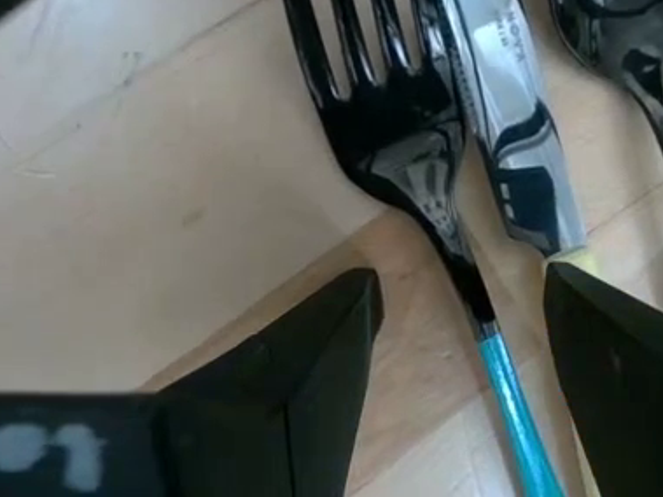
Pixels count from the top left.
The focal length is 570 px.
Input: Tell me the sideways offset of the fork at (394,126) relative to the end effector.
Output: 12 millimetres left.
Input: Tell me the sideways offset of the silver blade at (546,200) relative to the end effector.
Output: 15 millimetres right.
